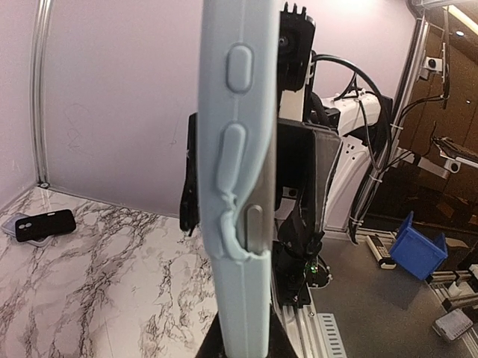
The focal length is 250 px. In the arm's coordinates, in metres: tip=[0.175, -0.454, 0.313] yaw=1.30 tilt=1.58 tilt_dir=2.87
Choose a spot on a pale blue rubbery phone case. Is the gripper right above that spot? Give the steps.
Pale blue rubbery phone case: pixel (239, 299)
Spot straight below the gripper: below the picture
Gap right in the picture ≈ -0.011 m
Gap up in the picture ≈ -0.027 m (as if seen from straight overhead; perspective puts the point's pixel above the landing spot)
Picture right, in the arm's axes = (cos(yaw), sin(yaw)) = (cos(1.30), sin(1.30)) = (0.267, 0.964)
Picture up, in the arm's axes = (-sin(yaw), cos(yaw)) = (-0.964, 0.267)
Move = gap right · picture right + gap up · picture up = -0.011 · (0.267, 0.964) + (-0.027) · (-0.964, 0.267) = (0.023, -0.018) m
Goal = tip + move = (0.175, -0.454) + (0.023, -0.018) = (0.198, -0.472) m
Distance to move = √(0.023² + (-0.018)²) = 0.029 m
Lined up (within 0.02 m)? 0.029 ≥ 0.02, so no
